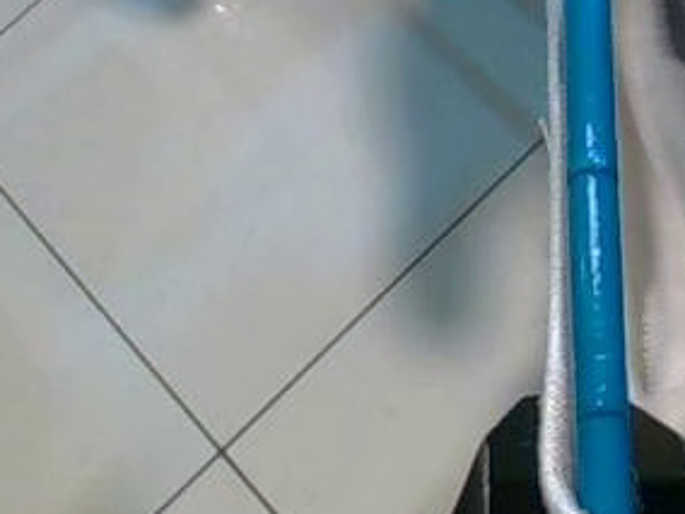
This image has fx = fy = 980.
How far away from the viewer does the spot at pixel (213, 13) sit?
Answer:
1052 mm.
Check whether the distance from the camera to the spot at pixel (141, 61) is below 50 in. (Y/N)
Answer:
Y.
